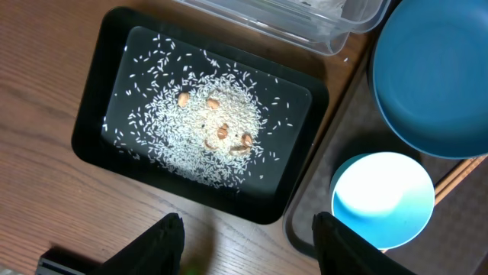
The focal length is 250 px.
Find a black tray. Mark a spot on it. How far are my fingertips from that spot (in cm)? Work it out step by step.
Where the fingertips would meet: pixel (243, 225), depth ≈ 9.5 cm
Black tray: pixel (256, 201), depth ≈ 33.7 cm
Ahead = object depth - fingertip depth = 33.7 - 9.5 = 24.2 cm
Right of the fingertips ≈ 1.6 cm
Down from the fingertips ≈ 5.2 cm
Straight-line distance = √(ahead² + right² + down²) = √(24.2² + 1.6² + 5.2²) = 24.8 cm
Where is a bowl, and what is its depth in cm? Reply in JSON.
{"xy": [382, 186], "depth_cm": 32.5}
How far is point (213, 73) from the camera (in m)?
0.314
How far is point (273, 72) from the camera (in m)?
0.304
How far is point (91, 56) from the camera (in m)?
0.316
